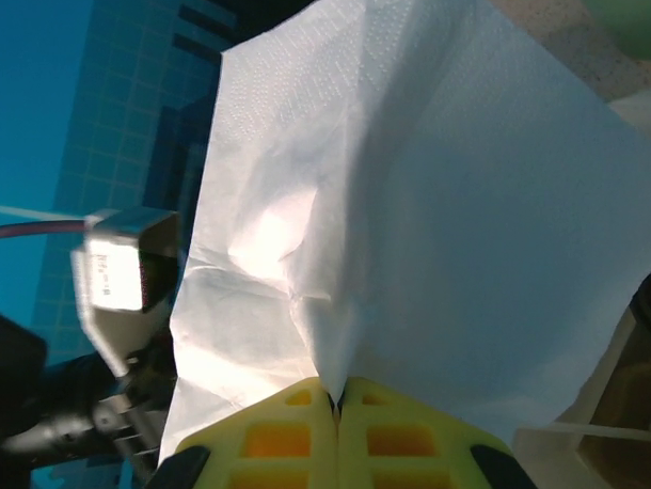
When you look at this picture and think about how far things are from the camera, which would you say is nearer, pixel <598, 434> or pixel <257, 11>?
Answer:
pixel <598, 434>
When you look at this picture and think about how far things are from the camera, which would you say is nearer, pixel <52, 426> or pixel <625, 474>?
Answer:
pixel <52, 426>
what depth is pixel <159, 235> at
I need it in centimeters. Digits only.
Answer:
19.8
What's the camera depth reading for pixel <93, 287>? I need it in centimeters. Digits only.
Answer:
18.7
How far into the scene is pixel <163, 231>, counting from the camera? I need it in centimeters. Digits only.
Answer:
20.2
